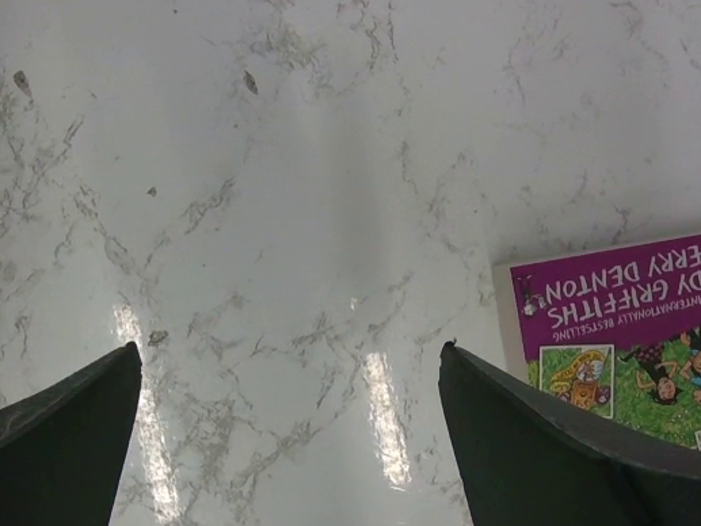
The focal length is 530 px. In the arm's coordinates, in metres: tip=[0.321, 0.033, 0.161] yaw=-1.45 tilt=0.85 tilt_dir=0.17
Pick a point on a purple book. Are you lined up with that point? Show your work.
Purple book: at (636, 326)
Spot straight below the gripper: (303, 318)
Error right in the image ≈ 0.169 m
Error up in the image ≈ -0.003 m
Image right, in the arm's axes = (cos(yaw), sin(yaw)) = (cos(-1.45), sin(-1.45)) = (0.121, -0.993)
Image up, in the arm's axes = (-sin(yaw), cos(yaw)) = (0.993, 0.121)
Move = error right × image right + error up × image up = 0.169 × (0.121, -0.993) + (-0.003) × (0.993, 0.121) = (0.017, -0.168) m
Target = tip + move = (0.321, 0.033) + (0.017, -0.168) = (0.338, -0.135) m
Distance to move = √(0.017² + (-0.168)²) = 0.169 m
Lined up (within 0.02 m)? 0.169 ≥ 0.02, so no
